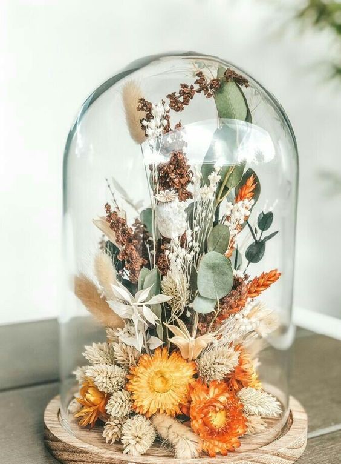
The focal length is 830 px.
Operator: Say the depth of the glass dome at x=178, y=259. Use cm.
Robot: 49.7cm
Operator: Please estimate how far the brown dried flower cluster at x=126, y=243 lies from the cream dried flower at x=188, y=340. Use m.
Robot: 0.071m
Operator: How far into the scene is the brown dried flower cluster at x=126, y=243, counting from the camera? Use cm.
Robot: 51.1cm
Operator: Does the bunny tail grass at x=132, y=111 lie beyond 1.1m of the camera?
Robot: no
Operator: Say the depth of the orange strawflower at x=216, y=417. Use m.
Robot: 0.490m
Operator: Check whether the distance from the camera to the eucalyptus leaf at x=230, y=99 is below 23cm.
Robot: no
